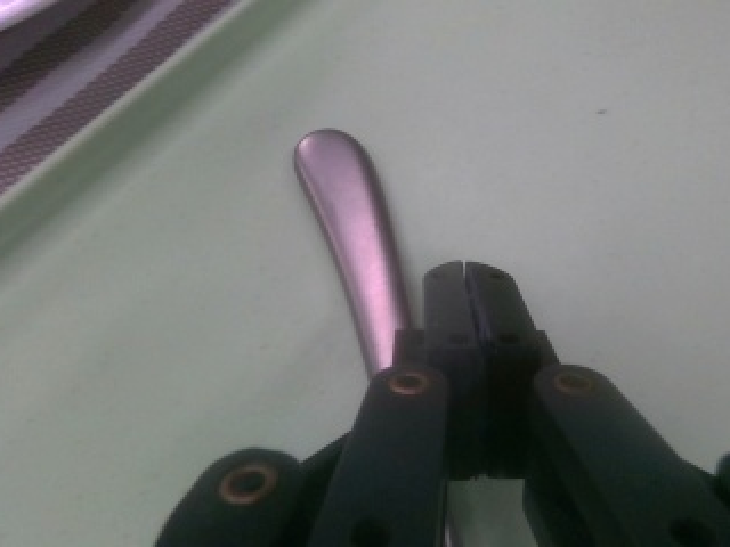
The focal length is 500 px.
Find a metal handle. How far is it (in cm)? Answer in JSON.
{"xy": [347, 215], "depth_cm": 12.1}
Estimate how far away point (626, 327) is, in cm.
11.7
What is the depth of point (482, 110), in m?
0.136
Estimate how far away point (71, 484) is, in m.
0.102
